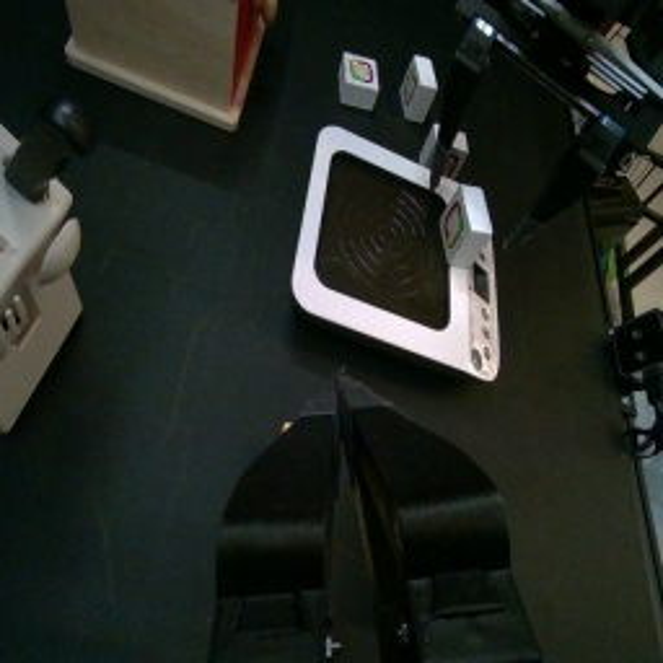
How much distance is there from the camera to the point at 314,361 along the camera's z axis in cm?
29.0

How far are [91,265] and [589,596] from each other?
0.390m

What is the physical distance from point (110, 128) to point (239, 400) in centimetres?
19.1

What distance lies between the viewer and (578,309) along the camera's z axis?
392 mm

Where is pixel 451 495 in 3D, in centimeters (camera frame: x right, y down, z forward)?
(1.9, 1.9, 6.4)

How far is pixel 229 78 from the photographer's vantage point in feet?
1.033

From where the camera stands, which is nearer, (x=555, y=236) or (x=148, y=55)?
(x=148, y=55)

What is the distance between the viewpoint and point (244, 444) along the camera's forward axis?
258mm

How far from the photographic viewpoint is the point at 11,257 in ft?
0.530

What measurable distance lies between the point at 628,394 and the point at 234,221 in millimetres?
370

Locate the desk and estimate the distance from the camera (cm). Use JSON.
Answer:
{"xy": [156, 389], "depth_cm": 25.4}

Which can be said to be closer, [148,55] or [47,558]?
[47,558]

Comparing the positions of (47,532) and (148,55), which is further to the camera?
(148,55)

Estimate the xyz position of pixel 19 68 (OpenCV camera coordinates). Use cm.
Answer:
(-23.6, -15.1, 30.4)

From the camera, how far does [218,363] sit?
270 mm

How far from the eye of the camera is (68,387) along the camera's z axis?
0.240 metres

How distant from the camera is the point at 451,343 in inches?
11.79

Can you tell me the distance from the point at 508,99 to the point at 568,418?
302mm
